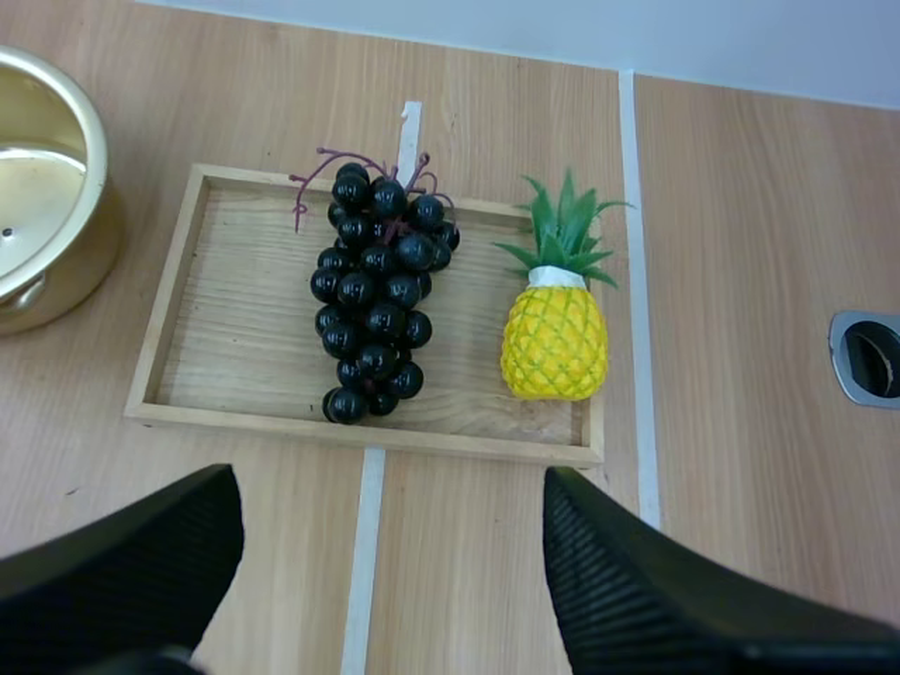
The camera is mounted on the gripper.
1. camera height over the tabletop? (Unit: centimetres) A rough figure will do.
approx. 32 centimeters
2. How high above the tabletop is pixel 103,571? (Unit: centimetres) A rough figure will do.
approx. 24 centimeters
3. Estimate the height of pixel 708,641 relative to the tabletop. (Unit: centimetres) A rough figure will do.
approx. 27 centimeters
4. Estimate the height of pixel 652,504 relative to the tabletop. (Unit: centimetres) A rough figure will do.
approx. 0 centimeters
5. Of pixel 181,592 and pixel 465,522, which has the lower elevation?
pixel 465,522
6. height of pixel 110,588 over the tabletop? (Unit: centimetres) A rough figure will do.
approx. 24 centimeters
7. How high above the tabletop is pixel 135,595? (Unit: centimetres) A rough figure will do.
approx. 23 centimeters
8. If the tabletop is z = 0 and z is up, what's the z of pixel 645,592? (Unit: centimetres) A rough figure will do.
approx. 25 centimeters
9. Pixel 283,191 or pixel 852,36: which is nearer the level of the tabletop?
pixel 283,191
